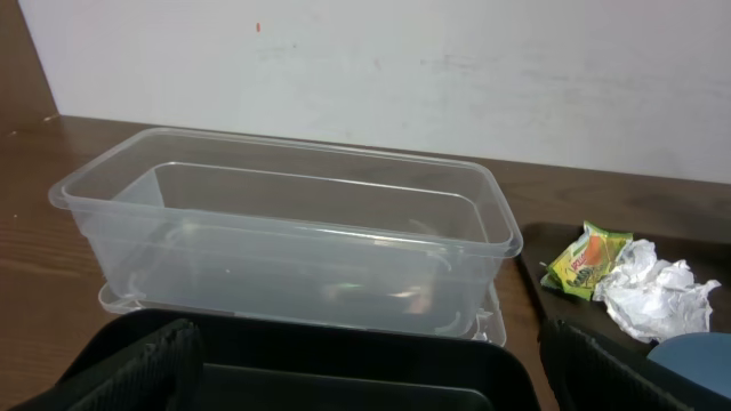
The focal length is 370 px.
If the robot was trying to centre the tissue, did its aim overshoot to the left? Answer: Yes.
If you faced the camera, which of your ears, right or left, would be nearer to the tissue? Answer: Left.
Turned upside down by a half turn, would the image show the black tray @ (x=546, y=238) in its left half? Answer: Yes.
